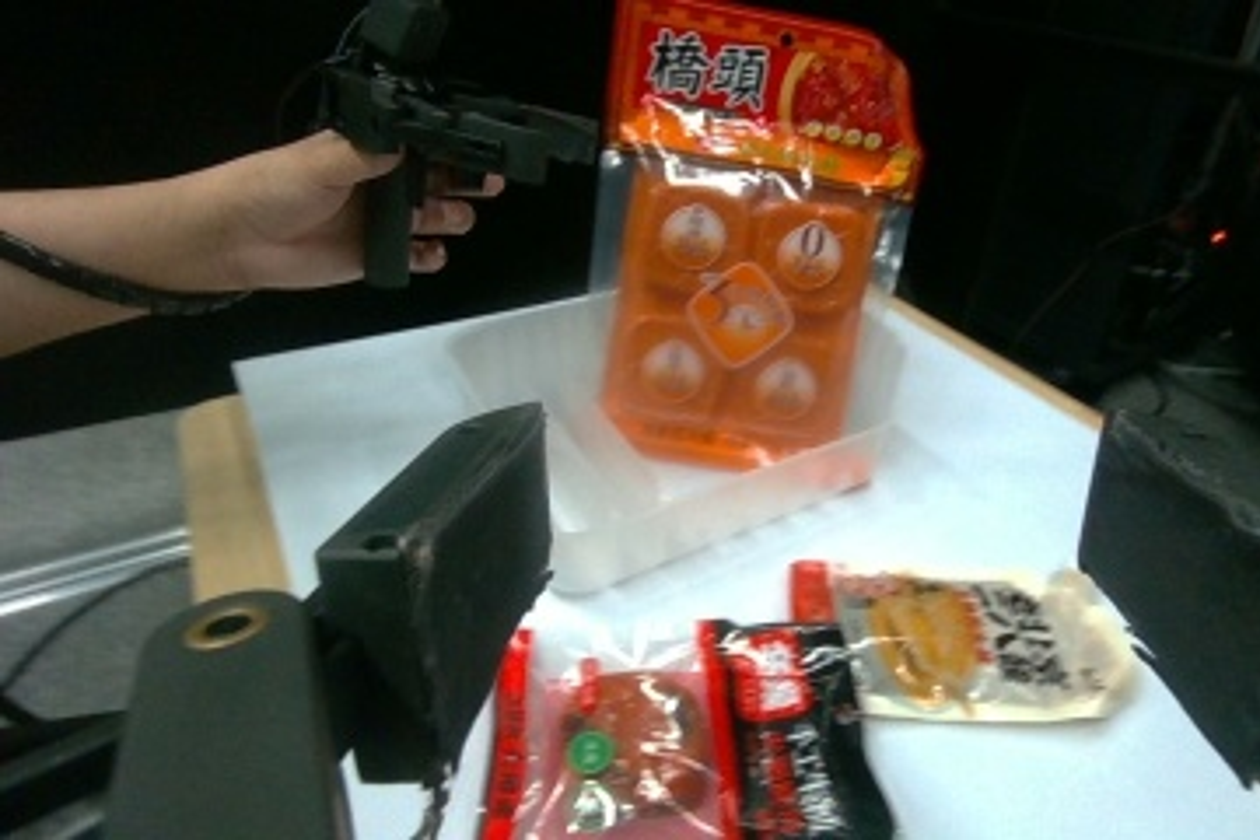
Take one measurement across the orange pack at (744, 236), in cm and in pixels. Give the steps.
Actual size ≈ 18.0 cm
Endpoints: (600, 223), (900, 251)
Size in the image = sqrt((900 - 600)^2 + (251 - 223)^2) = 301 px
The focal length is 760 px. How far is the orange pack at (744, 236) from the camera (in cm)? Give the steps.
Depth = focal length * actual size / size in the image = 760 * 18.0 / 301 = 45.4 cm
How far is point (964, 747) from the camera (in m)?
0.326
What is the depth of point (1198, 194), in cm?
171.8
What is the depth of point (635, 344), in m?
0.454
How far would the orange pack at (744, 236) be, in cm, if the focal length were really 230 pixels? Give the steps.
Depth = focal length * actual size / size in the image = 230 * 18.0 / 301 = 13.8 cm
